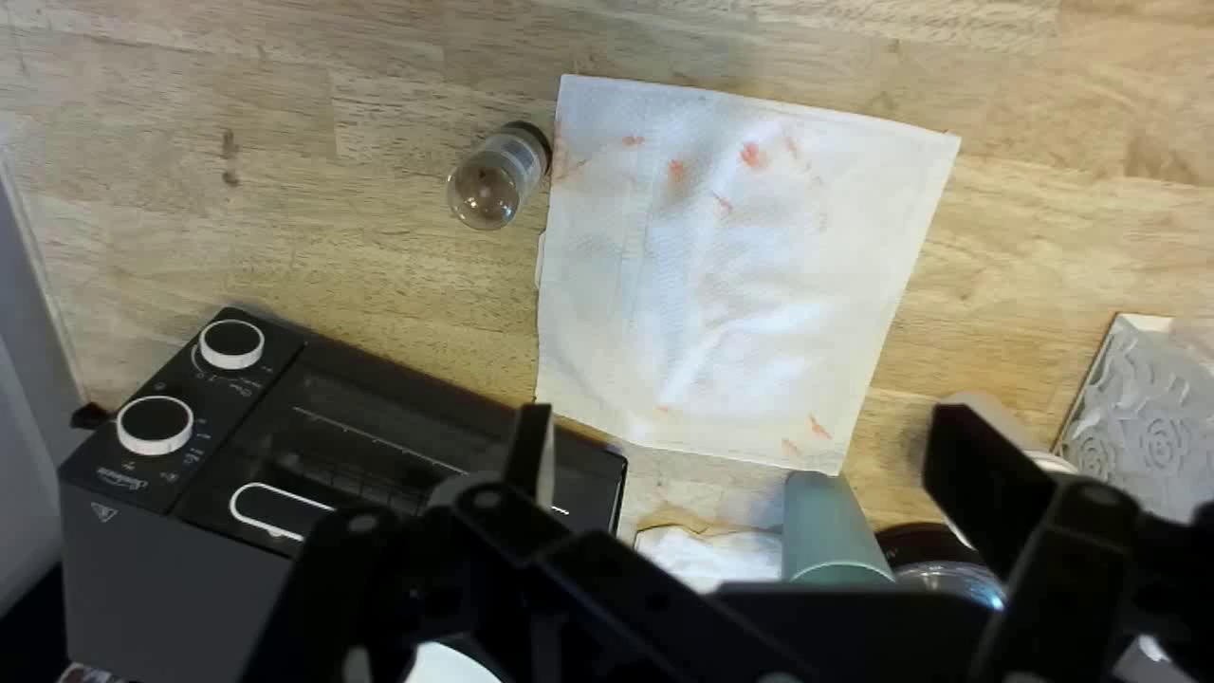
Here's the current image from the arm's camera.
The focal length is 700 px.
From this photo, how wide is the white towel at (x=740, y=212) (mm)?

273 millimeters

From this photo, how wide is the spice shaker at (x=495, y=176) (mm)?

44 millimeters

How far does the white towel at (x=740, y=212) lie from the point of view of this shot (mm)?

504 millimeters

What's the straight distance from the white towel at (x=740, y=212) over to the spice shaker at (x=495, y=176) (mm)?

188 millimeters

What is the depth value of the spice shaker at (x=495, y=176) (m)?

0.407 meters

